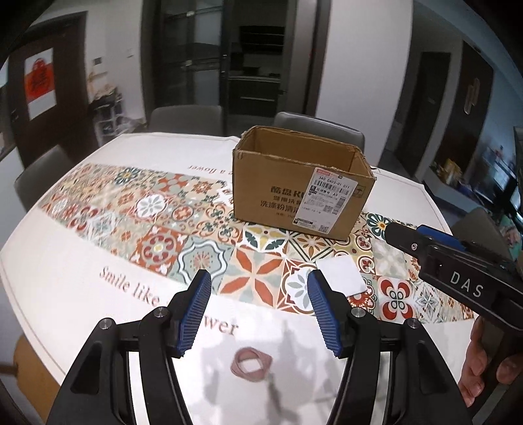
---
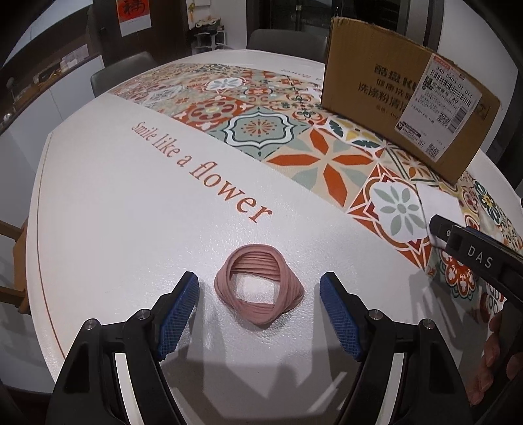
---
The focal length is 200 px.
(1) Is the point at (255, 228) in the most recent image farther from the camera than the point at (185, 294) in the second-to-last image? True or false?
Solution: true
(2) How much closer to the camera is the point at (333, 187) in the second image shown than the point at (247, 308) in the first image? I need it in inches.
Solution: 4.3 inches
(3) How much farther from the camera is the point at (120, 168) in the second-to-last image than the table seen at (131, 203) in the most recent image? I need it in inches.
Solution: 14.9 inches
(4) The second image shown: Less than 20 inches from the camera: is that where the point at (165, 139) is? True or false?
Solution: true
